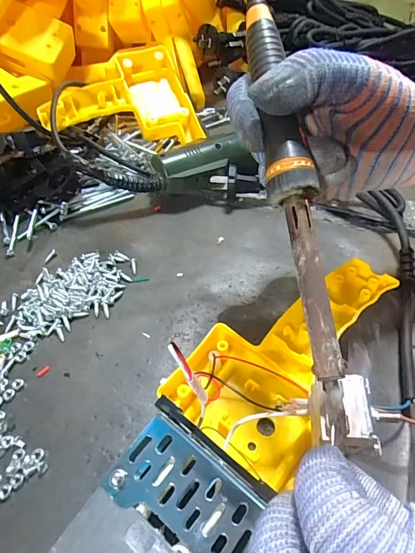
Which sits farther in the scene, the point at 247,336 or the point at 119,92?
the point at 119,92

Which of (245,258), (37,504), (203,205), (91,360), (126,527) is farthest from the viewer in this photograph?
(203,205)

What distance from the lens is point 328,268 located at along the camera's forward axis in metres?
0.315

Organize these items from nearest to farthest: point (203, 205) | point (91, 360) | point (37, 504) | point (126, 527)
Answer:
point (126, 527) < point (37, 504) < point (91, 360) < point (203, 205)

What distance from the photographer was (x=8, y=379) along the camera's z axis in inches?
9.84

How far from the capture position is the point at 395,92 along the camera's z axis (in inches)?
7.51

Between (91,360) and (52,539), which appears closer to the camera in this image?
(52,539)

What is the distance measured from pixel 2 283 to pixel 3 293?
0.010 metres

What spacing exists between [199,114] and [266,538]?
0.463 meters

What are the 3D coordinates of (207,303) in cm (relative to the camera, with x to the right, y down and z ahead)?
(0.0, 2.0, 28.8)

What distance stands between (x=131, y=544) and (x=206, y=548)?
0.035 metres

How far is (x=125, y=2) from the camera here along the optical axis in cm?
48.3

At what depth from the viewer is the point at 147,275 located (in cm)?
31.0

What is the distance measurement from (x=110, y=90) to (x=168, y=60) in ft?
0.249

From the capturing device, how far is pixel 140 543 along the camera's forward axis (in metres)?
0.176

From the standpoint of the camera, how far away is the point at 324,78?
17.6cm

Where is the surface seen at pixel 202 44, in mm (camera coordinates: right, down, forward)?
(-6, -276, 454)

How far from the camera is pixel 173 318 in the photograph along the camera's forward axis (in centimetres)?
28.1

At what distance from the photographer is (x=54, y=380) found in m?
0.251

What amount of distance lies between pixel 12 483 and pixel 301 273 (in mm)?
191

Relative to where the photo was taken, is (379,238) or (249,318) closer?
(249,318)

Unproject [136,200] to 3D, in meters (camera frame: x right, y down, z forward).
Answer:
(-0.068, -0.073, 0.368)

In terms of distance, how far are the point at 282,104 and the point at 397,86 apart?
2.44 inches
